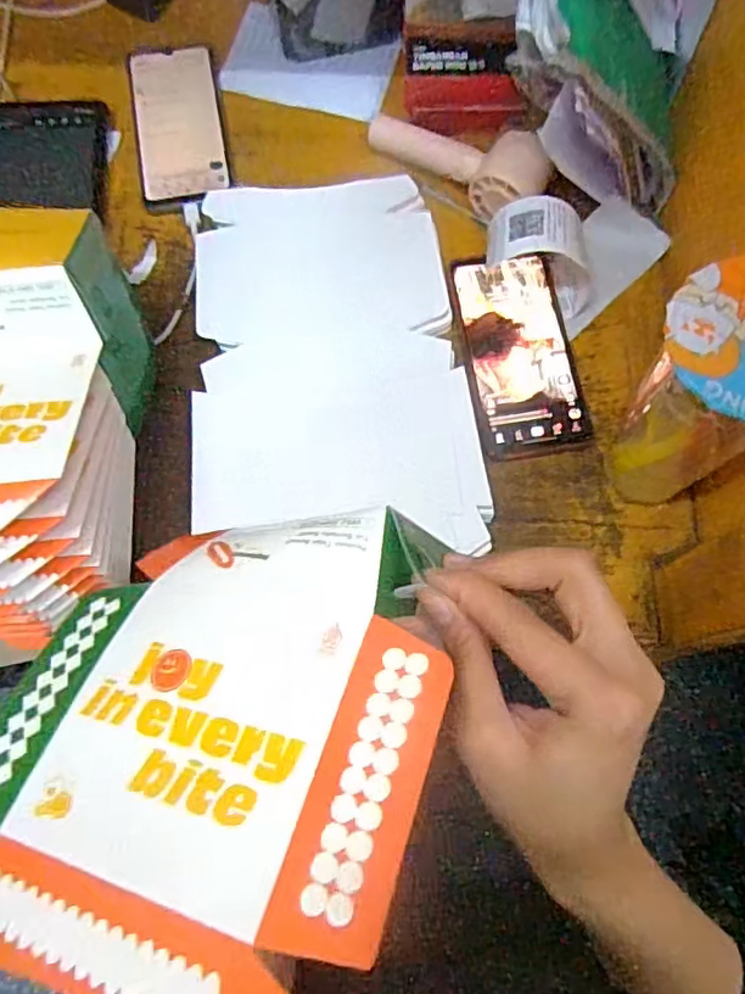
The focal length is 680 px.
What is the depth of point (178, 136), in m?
0.57
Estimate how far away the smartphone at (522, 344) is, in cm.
51.0
